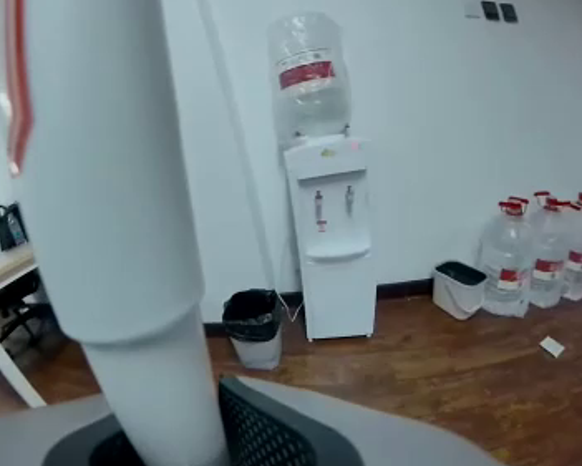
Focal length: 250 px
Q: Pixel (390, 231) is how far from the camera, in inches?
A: Roughly 49.8 in.
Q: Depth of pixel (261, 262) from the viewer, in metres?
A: Approximately 1.065 m.
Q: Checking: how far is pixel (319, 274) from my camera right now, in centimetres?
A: 101.9 cm, roughly.
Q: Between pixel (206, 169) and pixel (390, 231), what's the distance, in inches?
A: About 35.8 in apart.
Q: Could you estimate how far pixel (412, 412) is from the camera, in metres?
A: The camera is 0.757 m from pixel (412, 412).
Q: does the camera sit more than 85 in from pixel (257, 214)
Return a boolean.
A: False
